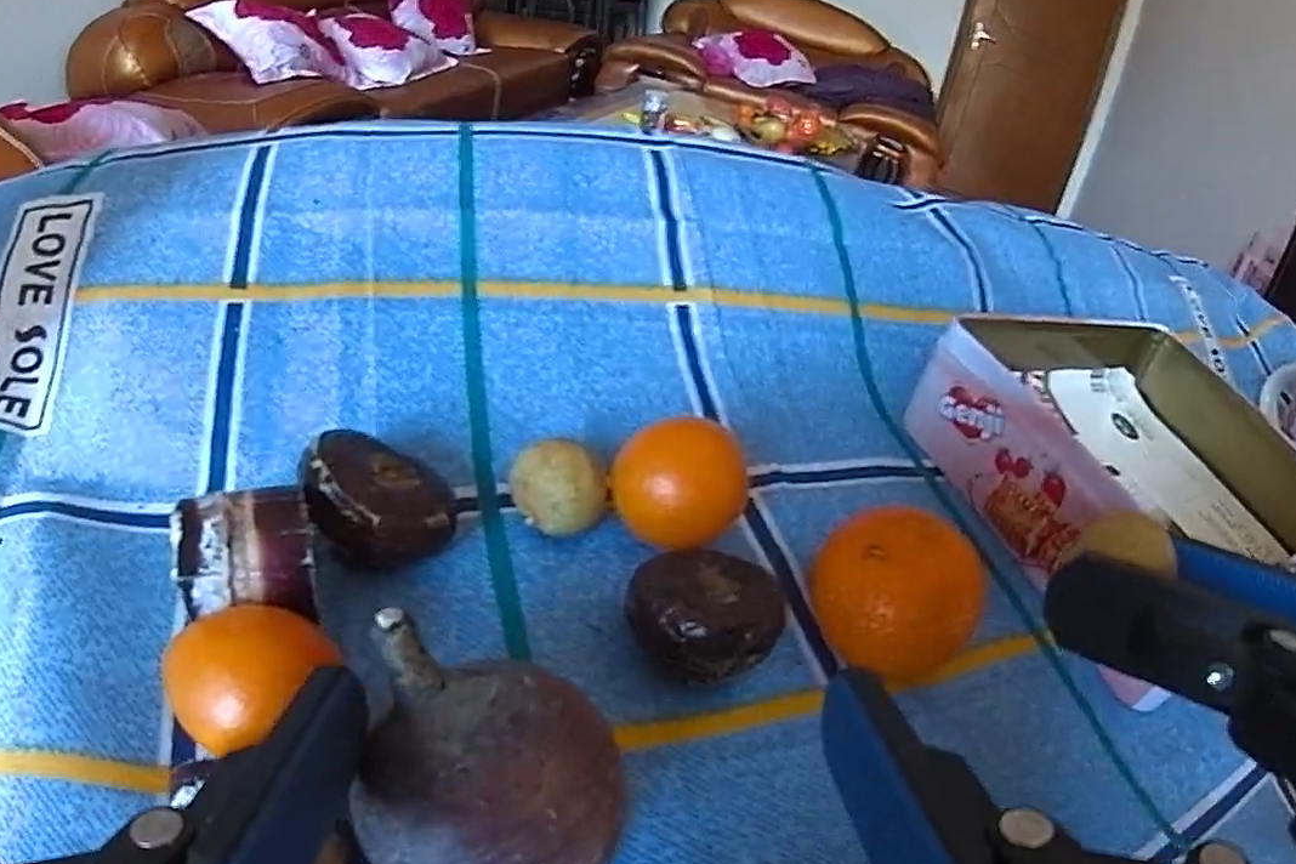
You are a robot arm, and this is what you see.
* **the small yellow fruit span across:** 0.025m.
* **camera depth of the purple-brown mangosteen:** 0.100m.
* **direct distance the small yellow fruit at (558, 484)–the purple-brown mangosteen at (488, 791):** 0.099m.
